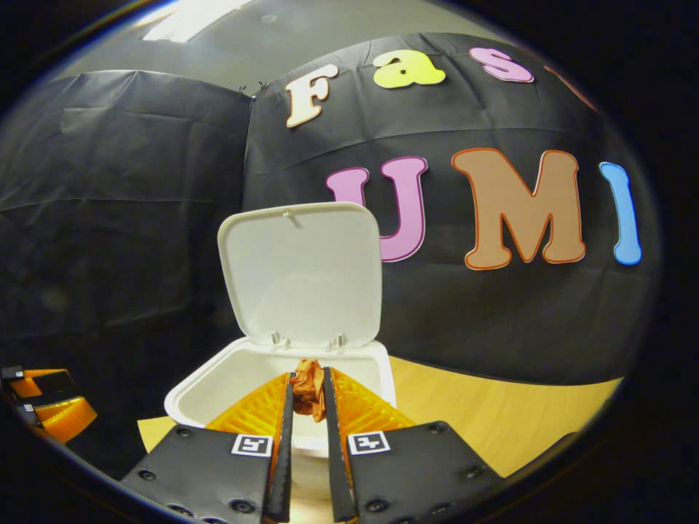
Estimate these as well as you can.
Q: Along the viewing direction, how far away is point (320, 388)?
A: 0.118 m
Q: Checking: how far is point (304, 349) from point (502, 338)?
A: 0.525 m
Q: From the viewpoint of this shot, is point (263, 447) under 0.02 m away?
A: Nope
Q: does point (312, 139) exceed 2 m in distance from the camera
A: Nope
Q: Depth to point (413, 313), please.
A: 0.653 m
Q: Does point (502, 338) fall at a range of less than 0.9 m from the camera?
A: Yep
